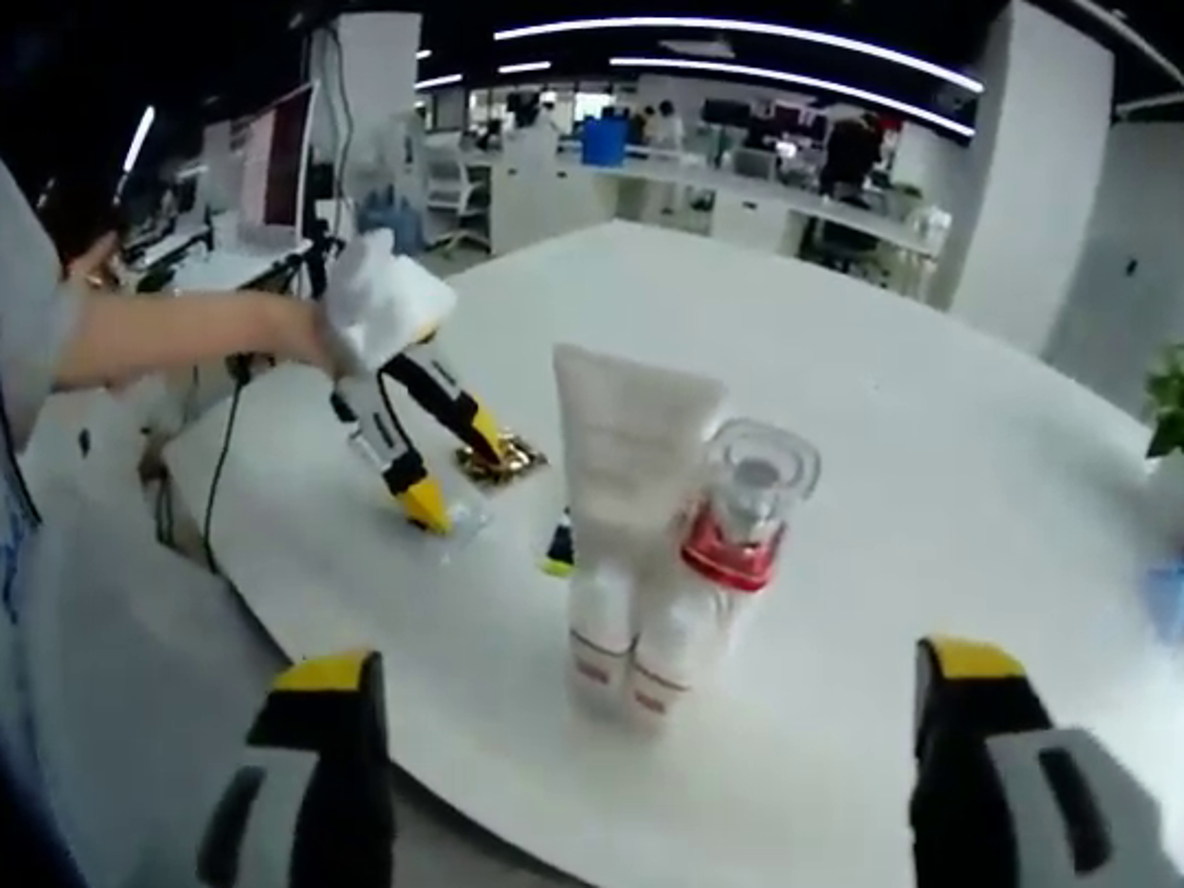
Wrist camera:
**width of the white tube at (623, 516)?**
5 centimeters

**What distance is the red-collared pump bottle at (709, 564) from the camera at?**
17 centimeters

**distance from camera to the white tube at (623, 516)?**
18 centimeters

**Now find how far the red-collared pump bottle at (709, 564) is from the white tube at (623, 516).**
4 centimeters

